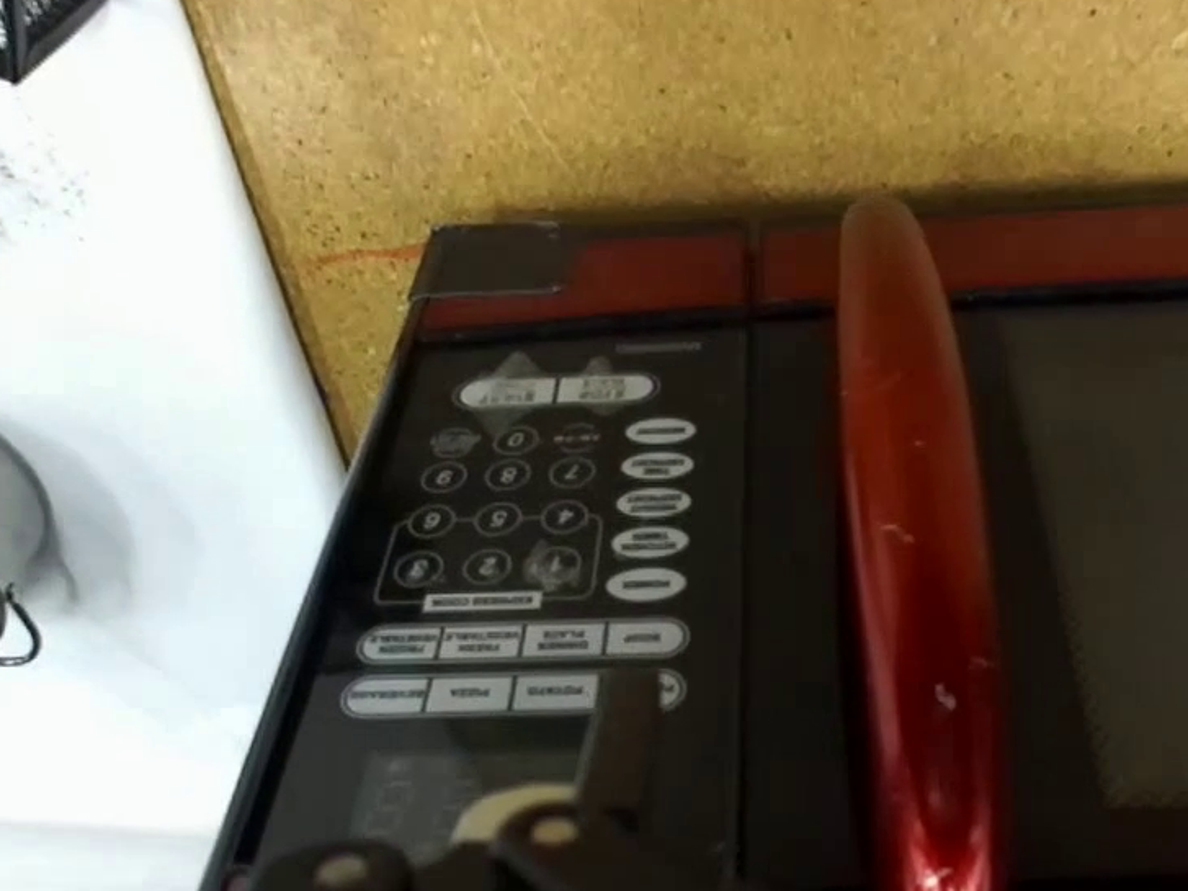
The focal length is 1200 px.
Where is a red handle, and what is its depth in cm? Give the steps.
Location: (911, 460)
Edge pixels: (857, 597), (992, 585)
Span in the image = sqrt((992 - 857)**2 + (597 - 585)**2) = 136 px
Real span ~ 2.4 cm
Depth = focal length * real span / span in the image = 1200 * 2.4 / 136 = 21.2 cm
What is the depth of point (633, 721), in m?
0.14
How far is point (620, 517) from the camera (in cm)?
28.1
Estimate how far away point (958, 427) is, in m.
0.23
